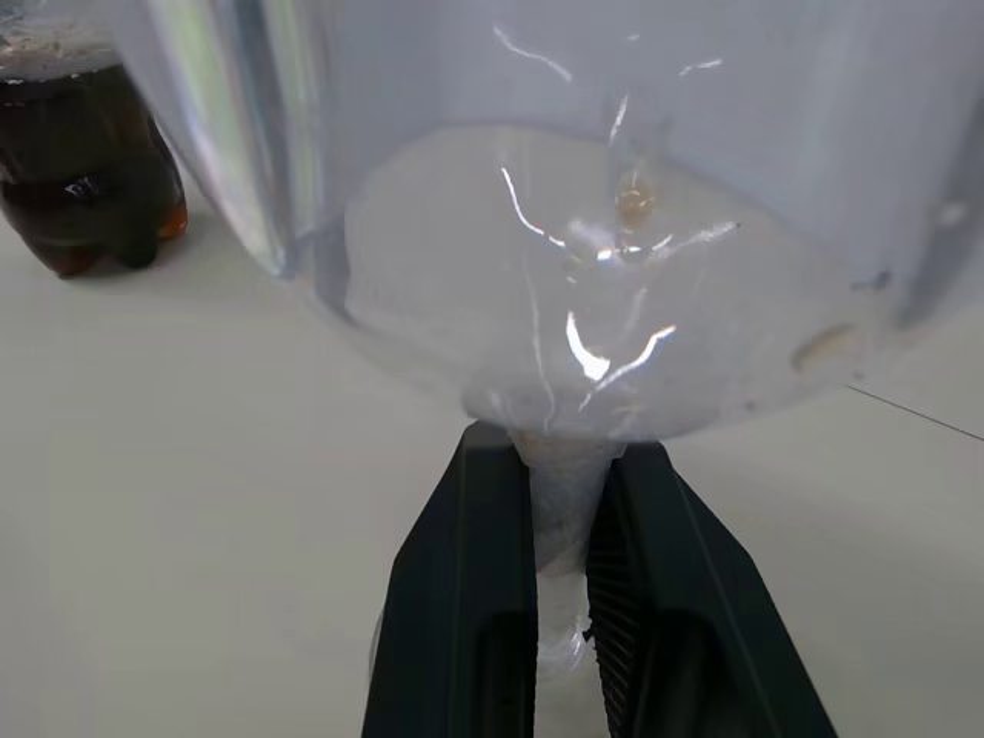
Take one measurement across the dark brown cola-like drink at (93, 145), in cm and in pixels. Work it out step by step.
True size ≈ 7.2 cm
Opposite edges: (93, 69), (93, 263)
Apparent size = 263 − 69 = 194 px
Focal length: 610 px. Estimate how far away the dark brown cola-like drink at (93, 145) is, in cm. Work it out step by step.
Depth = focal length × true size / apparent size = 610 × 7.2 / 194 = 22.6 cm
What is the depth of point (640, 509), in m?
0.067
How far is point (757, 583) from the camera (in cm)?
6.4
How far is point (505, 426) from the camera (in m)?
0.074
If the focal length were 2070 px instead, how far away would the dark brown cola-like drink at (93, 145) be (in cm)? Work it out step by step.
Depth = focal length × true size / apparent size = 2070 × 7.2 / 194 = 76.8 cm
